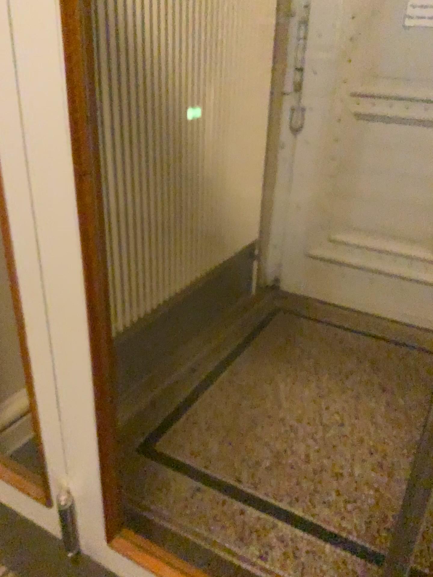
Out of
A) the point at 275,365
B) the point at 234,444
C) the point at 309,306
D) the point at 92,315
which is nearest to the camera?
the point at 92,315

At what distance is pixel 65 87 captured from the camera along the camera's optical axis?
0.70 metres

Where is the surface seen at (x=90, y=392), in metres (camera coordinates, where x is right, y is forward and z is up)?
(-0.23, 0.91, -0.21)

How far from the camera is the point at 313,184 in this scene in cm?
297

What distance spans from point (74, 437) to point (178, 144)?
1325 mm

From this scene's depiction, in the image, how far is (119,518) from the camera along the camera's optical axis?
5.03ft

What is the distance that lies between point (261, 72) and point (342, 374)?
5.25 ft

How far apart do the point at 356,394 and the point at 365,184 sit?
1227 millimetres

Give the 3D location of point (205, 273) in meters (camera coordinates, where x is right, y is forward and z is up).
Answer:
(-0.05, 2.56, 0.05)

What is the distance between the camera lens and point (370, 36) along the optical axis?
2.55 meters

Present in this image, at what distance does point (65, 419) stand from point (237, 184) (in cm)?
182

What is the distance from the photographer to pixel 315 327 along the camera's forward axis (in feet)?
9.43

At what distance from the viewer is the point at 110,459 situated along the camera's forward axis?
102cm

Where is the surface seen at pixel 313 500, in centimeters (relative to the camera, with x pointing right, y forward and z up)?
(35, 174, -77)

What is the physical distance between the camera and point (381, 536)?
1621 mm

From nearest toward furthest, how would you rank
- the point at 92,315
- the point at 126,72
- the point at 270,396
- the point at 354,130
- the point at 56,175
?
the point at 56,175
the point at 92,315
the point at 126,72
the point at 270,396
the point at 354,130

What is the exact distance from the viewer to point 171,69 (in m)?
1.84

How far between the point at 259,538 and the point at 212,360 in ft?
3.39

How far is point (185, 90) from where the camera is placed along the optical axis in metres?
1.95

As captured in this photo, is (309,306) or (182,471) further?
(309,306)

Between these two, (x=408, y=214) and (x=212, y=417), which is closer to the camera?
(x=212, y=417)

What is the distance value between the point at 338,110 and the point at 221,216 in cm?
94

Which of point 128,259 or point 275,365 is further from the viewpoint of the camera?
point 275,365
